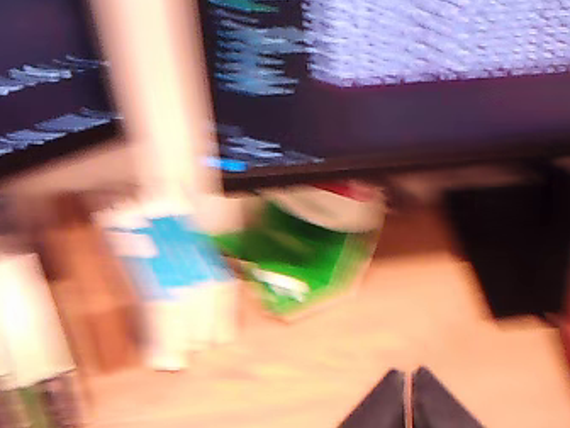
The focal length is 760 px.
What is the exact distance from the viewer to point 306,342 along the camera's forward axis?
21.16 inches

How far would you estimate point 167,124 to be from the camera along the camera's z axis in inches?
22.65

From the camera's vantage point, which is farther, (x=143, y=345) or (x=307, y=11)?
(x=143, y=345)

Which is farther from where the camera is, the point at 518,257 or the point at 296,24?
the point at 518,257

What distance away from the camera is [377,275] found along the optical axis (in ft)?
1.937

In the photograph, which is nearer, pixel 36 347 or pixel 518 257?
pixel 36 347

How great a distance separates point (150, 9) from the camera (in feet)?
1.707

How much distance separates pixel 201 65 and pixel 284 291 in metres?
0.187

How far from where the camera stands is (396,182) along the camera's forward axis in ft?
2.176

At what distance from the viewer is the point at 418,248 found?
0.615 metres

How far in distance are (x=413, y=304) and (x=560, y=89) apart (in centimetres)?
18.8

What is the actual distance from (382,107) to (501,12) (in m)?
0.092

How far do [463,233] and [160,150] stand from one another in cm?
24.7

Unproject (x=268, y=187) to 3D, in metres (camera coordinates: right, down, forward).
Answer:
(-0.010, -0.017, 0.498)

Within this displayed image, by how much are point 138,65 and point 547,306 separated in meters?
0.332

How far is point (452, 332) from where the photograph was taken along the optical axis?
531 millimetres

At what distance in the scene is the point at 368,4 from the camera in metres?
0.446

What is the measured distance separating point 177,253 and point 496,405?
0.240 meters

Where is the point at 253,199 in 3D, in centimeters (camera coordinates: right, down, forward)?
(-2.5, -1.2, 62.7)

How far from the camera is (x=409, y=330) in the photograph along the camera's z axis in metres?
0.537

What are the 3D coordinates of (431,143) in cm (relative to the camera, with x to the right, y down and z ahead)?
(9.5, -4.6, 49.1)
